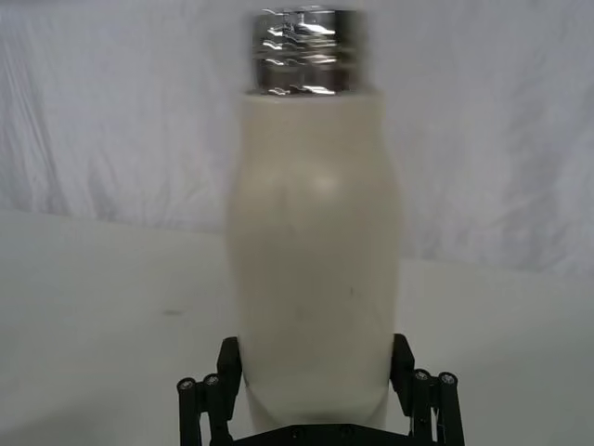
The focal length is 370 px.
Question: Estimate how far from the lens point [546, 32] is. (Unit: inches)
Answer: It's about 13.9 inches away.

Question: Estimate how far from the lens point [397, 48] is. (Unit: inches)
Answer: It's about 15.5 inches away.

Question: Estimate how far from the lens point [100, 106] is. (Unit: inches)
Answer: It's about 21.8 inches away.

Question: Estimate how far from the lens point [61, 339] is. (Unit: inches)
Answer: It's about 12.7 inches away.

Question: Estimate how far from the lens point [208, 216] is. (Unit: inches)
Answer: It's about 22.6 inches away.

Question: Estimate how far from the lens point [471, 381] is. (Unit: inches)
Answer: It's about 10.5 inches away.

